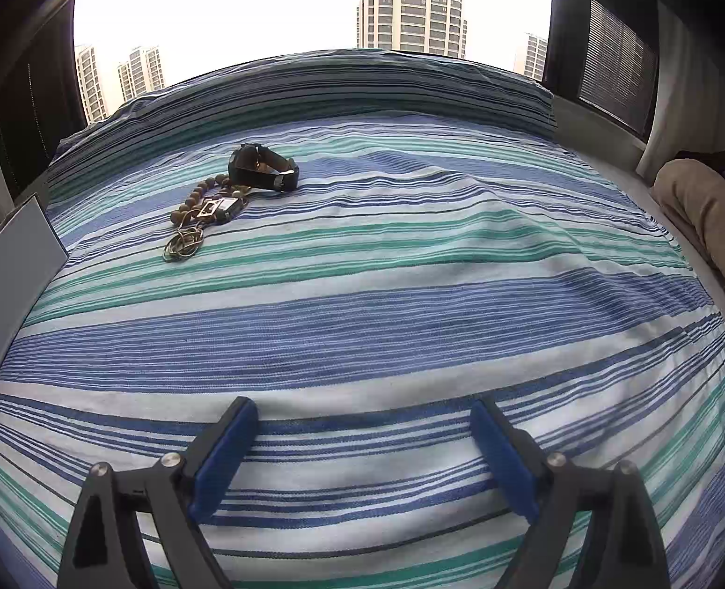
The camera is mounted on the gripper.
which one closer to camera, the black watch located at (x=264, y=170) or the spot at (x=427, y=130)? The black watch located at (x=264, y=170)
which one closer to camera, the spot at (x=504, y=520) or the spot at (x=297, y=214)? The spot at (x=504, y=520)
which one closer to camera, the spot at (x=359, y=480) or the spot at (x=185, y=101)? The spot at (x=359, y=480)
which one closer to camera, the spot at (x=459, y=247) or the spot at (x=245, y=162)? The spot at (x=459, y=247)
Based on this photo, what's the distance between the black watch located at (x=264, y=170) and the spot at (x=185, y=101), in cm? 35.7 centimetres
